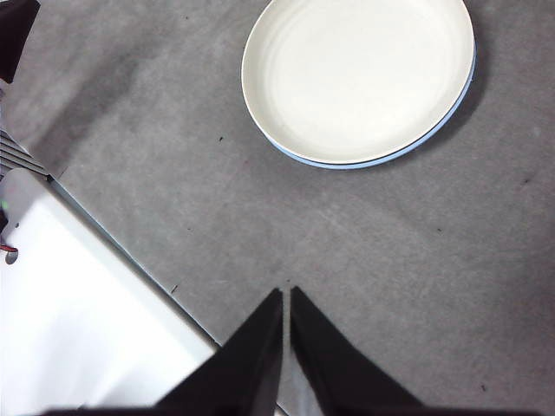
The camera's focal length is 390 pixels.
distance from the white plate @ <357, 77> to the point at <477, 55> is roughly 103 millimeters
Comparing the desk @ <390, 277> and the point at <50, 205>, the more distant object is the point at <50, 205>.
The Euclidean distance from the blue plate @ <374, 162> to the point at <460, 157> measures 70 millimeters.
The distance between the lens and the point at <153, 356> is 353 millimeters.
